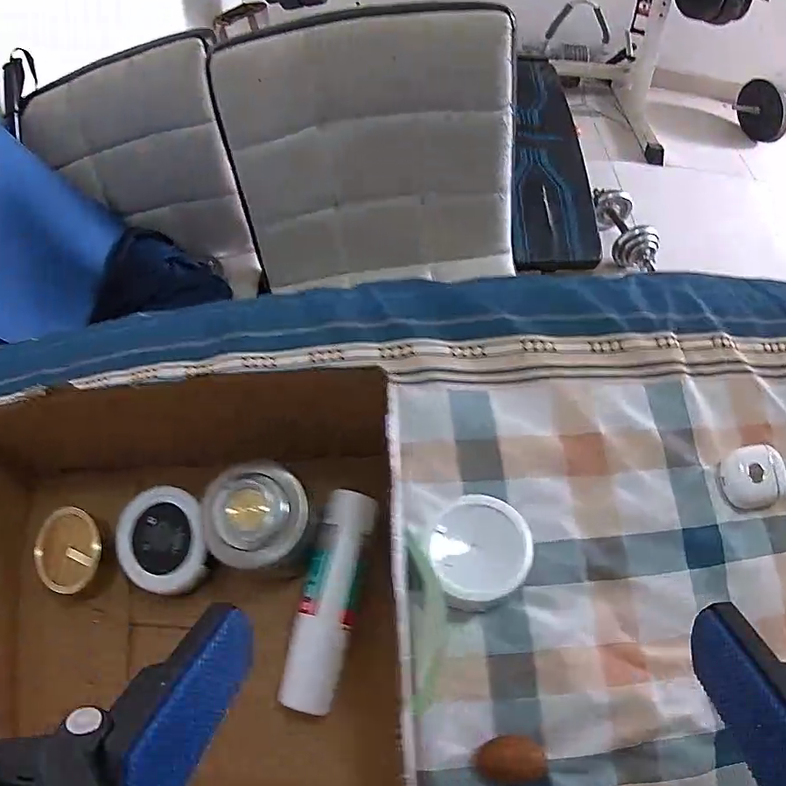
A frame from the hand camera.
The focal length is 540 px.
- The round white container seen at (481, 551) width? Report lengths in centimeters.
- My estimate is 6.2 centimeters.
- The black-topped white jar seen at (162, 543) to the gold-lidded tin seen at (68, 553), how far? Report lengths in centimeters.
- Estimated: 7.9 centimeters.
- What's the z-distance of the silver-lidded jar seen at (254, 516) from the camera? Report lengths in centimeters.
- 28.3 centimeters from the camera.
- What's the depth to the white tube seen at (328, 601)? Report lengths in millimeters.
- Looks like 291 millimeters.
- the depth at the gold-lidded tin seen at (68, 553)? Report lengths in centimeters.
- It's roughly 29.0 centimeters from the lens.
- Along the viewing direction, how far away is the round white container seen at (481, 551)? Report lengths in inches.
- 12.3 inches.
